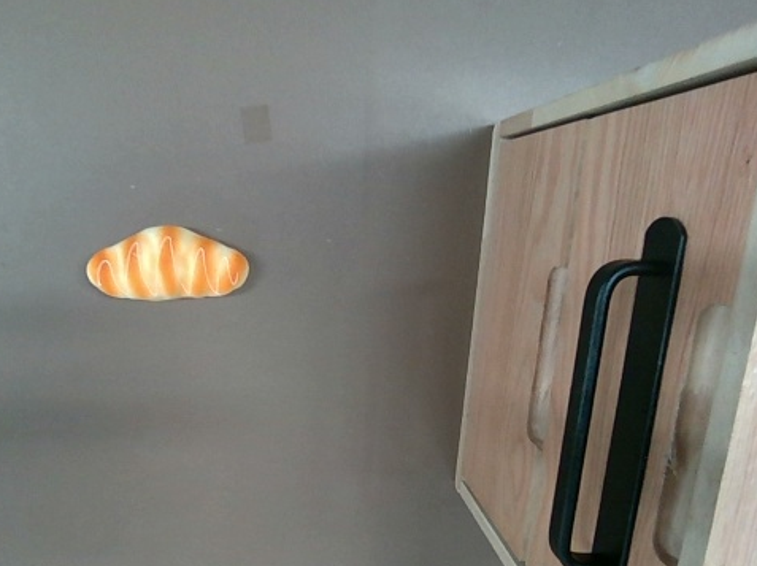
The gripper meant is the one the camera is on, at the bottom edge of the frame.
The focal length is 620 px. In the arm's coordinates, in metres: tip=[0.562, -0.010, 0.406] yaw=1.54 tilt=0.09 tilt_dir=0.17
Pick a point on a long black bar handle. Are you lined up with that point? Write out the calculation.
Long black bar handle: at (616, 419)
Going straight down, the gripper lands at: (262, 302)
Error right in the image ≈ 0.191 m
Error up in the image ≈ -0.024 m
Image right, in the arm's axes = (cos(yaw), sin(yaw)) = (cos(1.54), sin(1.54)) = (0.031, 1.000)
Image up, in the arm's axes = (-sin(yaw), cos(yaw)) = (-1.000, 0.031)
Move = error right * image right + error up * image up = 0.191 * (0.031, 1.000) + (-0.024) * (-1.000, 0.031) = (0.030, 0.190) m
Goal = tip + move = (0.562, -0.010) + (0.030, 0.190) = (0.592, 0.180) m
Length of the move = sqrt(0.030^2 + 0.190^2) = 0.192 m
Lined up (within 0.02 m)? 0.192 >= 0.02, so no
